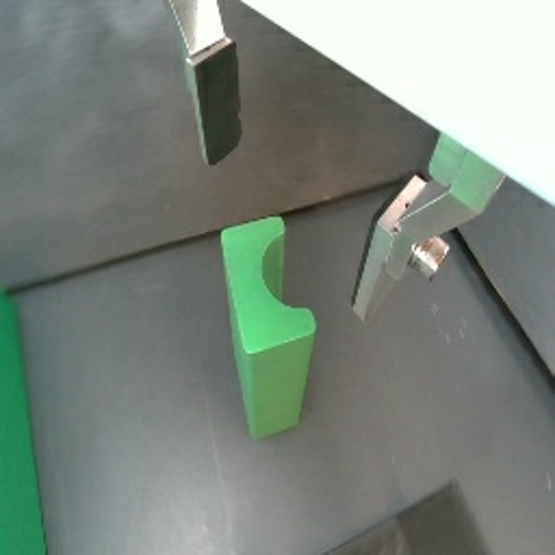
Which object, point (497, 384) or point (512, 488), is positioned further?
point (497, 384)

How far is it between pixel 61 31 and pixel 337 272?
10.36 inches

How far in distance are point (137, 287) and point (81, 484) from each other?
0.118 m

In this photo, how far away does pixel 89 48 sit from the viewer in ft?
0.864

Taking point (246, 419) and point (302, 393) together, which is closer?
point (302, 393)

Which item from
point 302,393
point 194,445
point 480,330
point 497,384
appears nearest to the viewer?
point 302,393

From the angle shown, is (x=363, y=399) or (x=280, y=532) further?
(x=363, y=399)

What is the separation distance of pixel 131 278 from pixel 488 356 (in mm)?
300

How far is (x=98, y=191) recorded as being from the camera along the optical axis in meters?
0.280

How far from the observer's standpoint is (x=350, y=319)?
27.9 cm

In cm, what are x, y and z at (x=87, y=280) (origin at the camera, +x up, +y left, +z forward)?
(-0.2, 15.8, 29.0)

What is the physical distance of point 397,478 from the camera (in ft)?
0.740

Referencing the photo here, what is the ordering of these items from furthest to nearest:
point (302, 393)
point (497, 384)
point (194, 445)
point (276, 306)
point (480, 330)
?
point (480, 330)
point (497, 384)
point (194, 445)
point (302, 393)
point (276, 306)

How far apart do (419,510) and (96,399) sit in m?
0.223

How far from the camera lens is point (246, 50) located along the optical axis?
290mm

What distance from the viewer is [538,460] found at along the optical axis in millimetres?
232

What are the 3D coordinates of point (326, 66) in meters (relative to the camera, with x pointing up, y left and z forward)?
(0.145, -0.051, 0.308)

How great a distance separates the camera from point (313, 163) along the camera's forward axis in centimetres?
32.0

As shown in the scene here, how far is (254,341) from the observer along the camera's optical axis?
157 mm

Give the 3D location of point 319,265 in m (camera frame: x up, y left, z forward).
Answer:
(0.008, -0.044, 0.303)

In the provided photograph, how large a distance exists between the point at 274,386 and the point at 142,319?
0.140m

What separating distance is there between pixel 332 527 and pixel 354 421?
0.180 ft

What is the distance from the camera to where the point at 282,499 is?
0.218 metres
